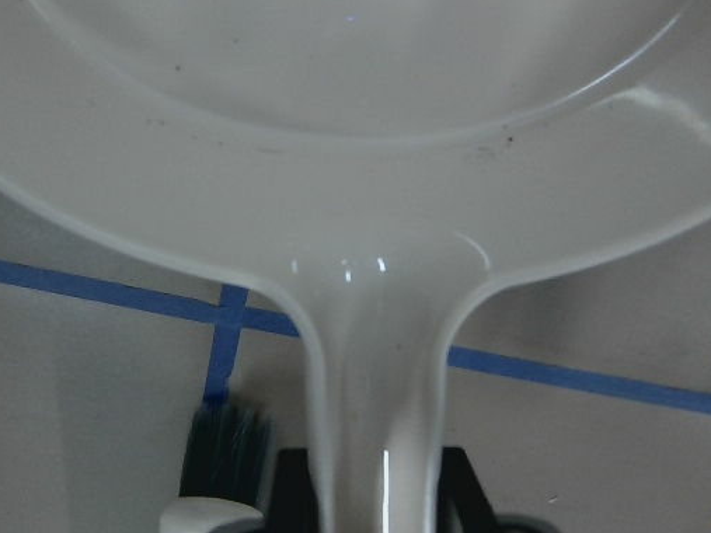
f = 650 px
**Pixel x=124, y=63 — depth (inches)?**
Maybe 6.6 inches.

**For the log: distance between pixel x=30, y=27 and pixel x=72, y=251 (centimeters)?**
Approximately 9.2 centimeters.

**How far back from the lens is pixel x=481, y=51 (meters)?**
Approximately 0.175 meters.

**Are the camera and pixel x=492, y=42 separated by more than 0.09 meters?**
yes

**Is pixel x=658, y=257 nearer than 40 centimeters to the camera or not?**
yes

